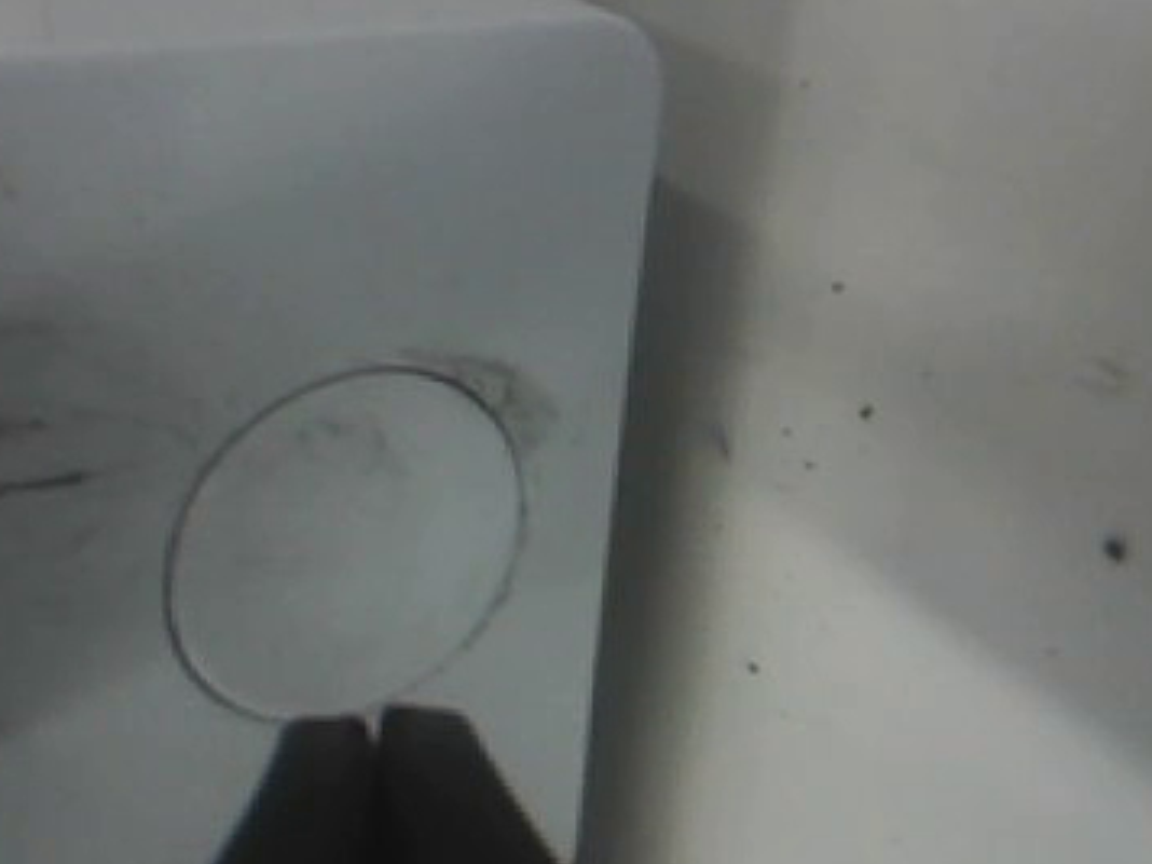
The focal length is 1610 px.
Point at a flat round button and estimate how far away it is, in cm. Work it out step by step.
Pixel: (341, 535)
Edge pixels: (183, 660), (507, 429)
Size in the image = sqrt((507 - 183)^2 + (660 - 429)^2) = 398 px
Real size: about 3.5 cm
Depth = focal length * real size / size in the image = 1610 * 3.5 / 398 = 14.2 cm
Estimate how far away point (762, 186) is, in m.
0.154
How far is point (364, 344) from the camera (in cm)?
13.5
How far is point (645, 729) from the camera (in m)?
0.186
